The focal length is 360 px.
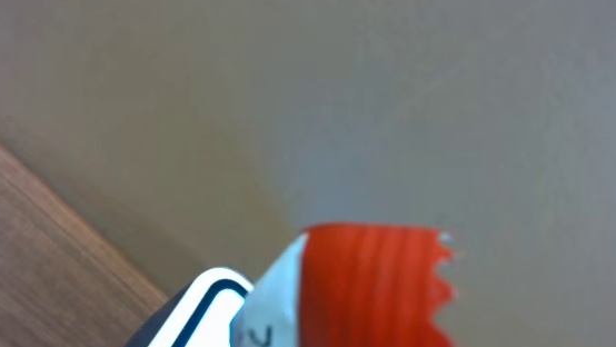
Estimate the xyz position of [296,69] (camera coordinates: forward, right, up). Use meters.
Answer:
(0.225, -0.007, 0.065)

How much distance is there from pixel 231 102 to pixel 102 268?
0.493ft

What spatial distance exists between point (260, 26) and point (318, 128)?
72mm

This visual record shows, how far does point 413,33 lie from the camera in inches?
8.43

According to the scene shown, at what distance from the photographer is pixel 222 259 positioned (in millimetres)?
272

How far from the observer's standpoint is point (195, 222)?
0.864ft

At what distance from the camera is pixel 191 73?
9.08 inches

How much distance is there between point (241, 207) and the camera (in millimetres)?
257

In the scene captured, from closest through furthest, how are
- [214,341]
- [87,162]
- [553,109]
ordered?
[214,341]
[553,109]
[87,162]

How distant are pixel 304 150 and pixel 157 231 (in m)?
0.126

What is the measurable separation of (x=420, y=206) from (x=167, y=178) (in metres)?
0.178

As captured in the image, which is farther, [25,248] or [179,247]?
[179,247]

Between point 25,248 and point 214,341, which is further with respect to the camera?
point 25,248

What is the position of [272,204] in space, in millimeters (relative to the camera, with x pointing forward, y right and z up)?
(255, -25, -21)

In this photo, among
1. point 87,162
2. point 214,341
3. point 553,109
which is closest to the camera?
point 214,341

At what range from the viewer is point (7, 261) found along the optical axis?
210mm

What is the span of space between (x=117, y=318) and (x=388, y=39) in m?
0.251

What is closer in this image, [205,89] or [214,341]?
[214,341]

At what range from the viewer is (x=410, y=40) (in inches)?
8.48

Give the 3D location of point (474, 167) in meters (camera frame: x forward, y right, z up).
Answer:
(0.237, 0.110, 0.004)

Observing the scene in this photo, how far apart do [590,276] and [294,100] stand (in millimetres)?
247

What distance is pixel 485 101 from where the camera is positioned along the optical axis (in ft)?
0.733

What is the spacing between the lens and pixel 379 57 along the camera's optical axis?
0.220 metres
